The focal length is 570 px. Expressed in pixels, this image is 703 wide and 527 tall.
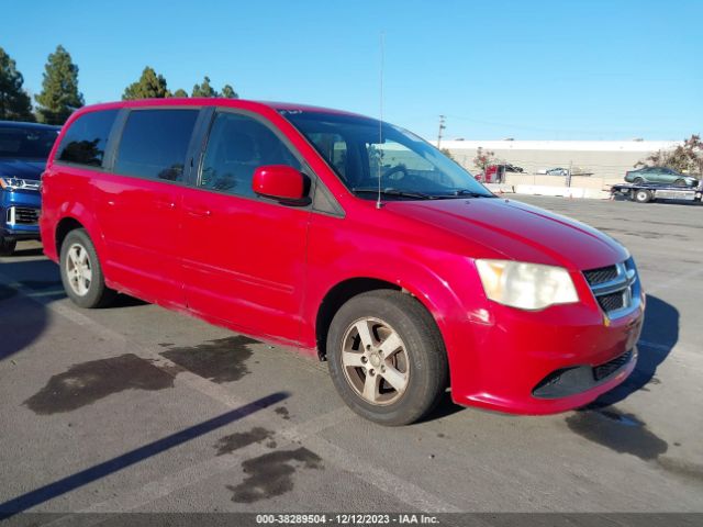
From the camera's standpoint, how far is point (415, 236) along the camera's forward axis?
10.1 feet

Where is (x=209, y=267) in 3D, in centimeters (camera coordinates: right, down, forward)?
(-99, 3, 400)

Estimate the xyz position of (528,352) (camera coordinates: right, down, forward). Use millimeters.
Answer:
(870, 439, 2812)

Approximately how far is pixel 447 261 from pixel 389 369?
28.2 inches

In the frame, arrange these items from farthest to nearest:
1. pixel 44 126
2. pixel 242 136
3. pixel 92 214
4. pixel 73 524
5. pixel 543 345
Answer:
pixel 44 126 → pixel 92 214 → pixel 242 136 → pixel 543 345 → pixel 73 524

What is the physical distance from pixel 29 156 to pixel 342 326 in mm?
7122

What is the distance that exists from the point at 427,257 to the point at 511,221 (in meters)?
0.74

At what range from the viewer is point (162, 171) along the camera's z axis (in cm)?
444

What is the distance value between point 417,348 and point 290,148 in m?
1.56

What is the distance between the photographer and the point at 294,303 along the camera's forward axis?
358cm

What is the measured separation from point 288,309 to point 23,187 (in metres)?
5.46

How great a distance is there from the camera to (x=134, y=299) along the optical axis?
19.0ft

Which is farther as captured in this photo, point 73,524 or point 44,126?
point 44,126

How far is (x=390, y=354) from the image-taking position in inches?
125

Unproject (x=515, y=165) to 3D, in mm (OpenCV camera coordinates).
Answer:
(20804, -12455, 72688)

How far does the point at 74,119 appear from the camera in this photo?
5.64m

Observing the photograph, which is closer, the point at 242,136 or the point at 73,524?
the point at 73,524

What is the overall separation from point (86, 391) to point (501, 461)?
8.38ft

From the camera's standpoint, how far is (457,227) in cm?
310

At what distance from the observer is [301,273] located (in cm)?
351

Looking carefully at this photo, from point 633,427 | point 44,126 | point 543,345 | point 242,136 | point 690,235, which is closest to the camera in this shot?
point 543,345

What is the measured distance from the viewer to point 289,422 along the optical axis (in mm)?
3293
